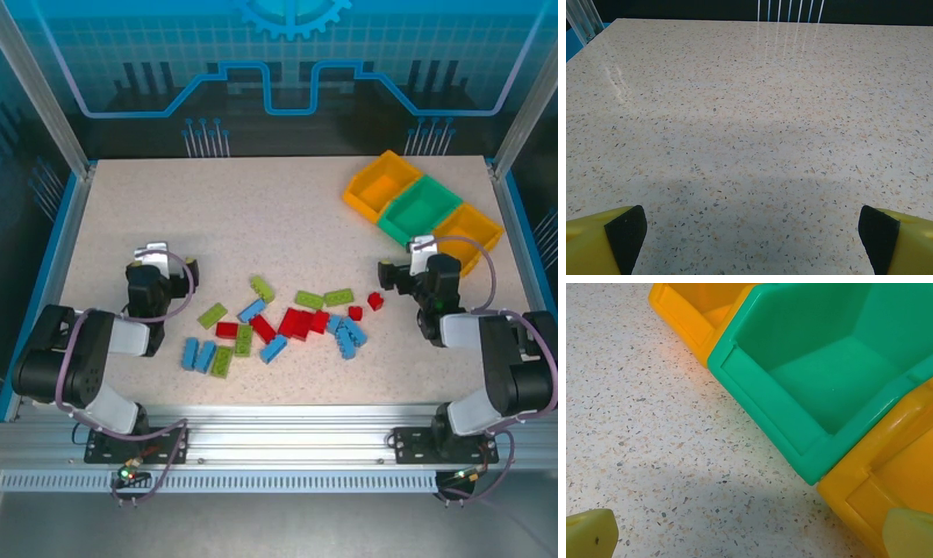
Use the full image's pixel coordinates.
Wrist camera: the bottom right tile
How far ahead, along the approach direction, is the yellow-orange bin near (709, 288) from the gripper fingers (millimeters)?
253 millimeters
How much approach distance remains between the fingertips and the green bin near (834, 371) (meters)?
0.177 meters
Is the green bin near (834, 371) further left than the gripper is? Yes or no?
No
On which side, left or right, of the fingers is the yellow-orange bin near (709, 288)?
Left
